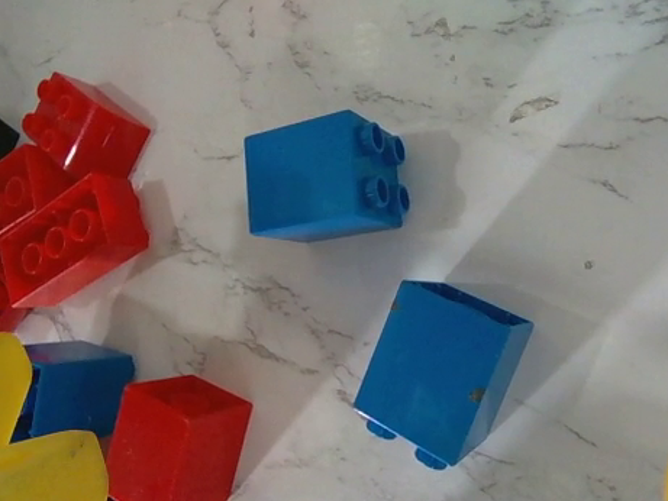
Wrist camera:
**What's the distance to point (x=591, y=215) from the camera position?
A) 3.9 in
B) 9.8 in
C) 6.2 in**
C) 6.2 in

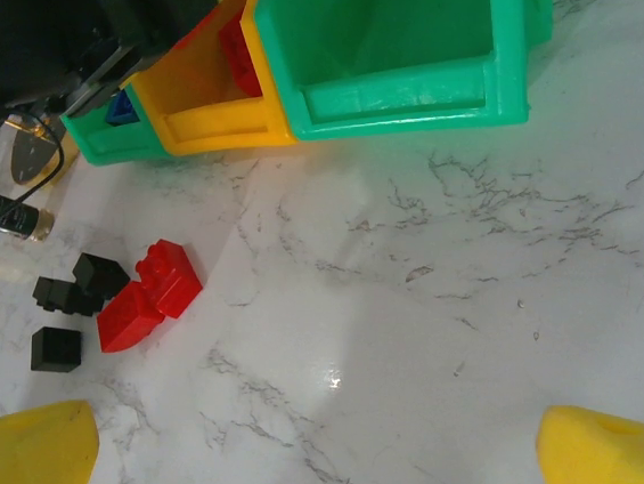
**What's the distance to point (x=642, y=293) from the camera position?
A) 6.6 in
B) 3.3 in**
A) 6.6 in

